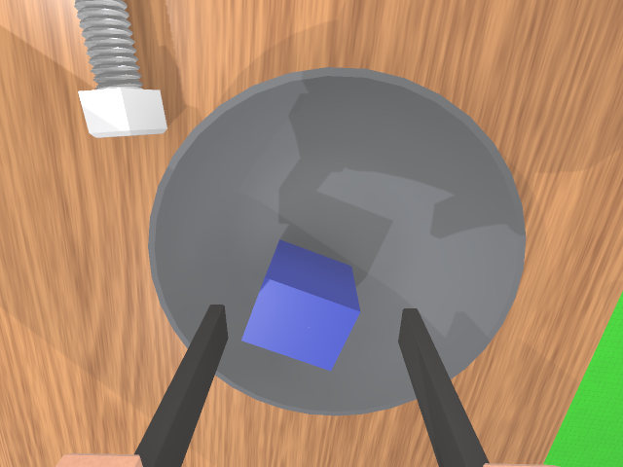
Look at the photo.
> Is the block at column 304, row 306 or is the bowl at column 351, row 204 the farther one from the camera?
bowl
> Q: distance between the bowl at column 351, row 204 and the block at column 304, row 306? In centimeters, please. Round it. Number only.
6
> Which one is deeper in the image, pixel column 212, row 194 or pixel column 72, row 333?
pixel column 72, row 333
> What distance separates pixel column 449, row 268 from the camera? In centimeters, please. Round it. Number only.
17
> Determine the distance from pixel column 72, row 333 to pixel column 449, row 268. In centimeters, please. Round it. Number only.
23
